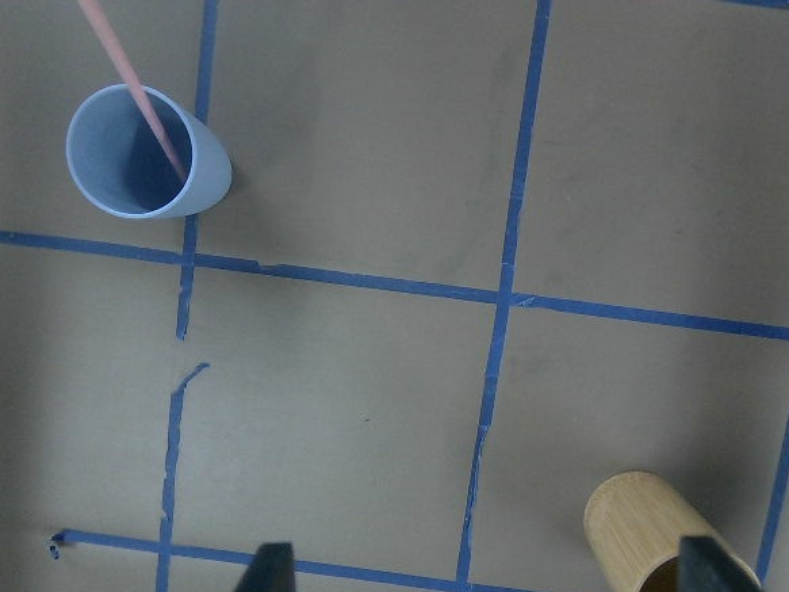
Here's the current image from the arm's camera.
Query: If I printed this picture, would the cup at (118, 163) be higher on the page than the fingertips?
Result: Yes.
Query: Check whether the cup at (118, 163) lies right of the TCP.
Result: No.
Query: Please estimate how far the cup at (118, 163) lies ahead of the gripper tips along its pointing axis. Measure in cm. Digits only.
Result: 27.7
